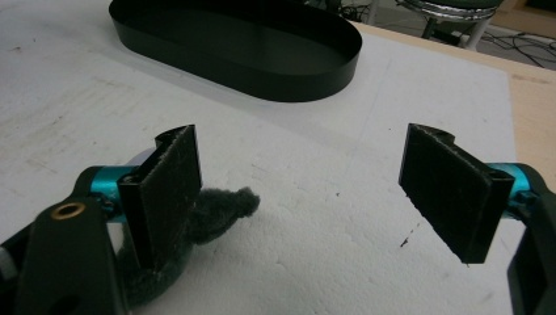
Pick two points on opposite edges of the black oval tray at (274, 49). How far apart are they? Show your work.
True size ≈ 24.4 cm
Edges: (133, 51), (358, 51)
Size in pixels = 358 − 133 = 225 px
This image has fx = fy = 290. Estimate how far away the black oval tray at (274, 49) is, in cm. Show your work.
Depth = focal length × true size / size in pixels = 290 × 24.4 / 225 = 31.4 cm
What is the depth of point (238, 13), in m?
0.38
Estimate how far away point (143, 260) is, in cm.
7.6
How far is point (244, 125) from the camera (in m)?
0.24
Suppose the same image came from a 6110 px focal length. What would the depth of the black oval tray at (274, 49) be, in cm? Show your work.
Depth = focal length × true size / size in pixels = 6110 × 24.4 / 225 = 662.6 cm
